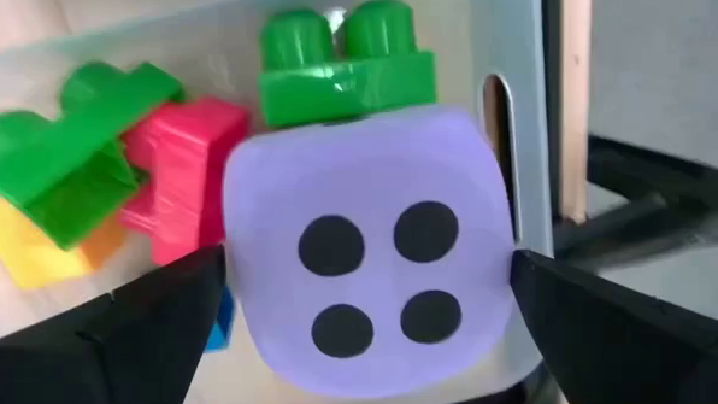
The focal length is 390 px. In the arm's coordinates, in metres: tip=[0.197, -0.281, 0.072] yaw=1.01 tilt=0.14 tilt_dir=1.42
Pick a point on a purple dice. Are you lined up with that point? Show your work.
Purple dice: at (368, 206)
Going straight down, the gripper lands at: (371, 262)
Error right in the picture ≈ -0.002 m
Error up in the picture ≈ 0.016 m
Picture right, in the arm's axes = (cos(yaw), sin(yaw)) = (cos(1.01), sin(1.01)) = (0.532, 0.847)
Picture up, in the arm's axes = (-sin(yaw), cos(yaw)) = (-0.847, 0.532)
Move = error right * picture right + error up * picture up = -0.002 * (0.532, 0.847) + 0.016 * (-0.847, 0.532) = (-0.015, 0.007) m
New position = tip + move = (0.197, -0.281) + (-0.015, 0.007) = (0.182, -0.274) m
Length of the move = sqrt((-0.015)^2 + 0.007^2) = 0.017 m
Lined up (within 0.02 m)? 0.017 < 0.02, so yes
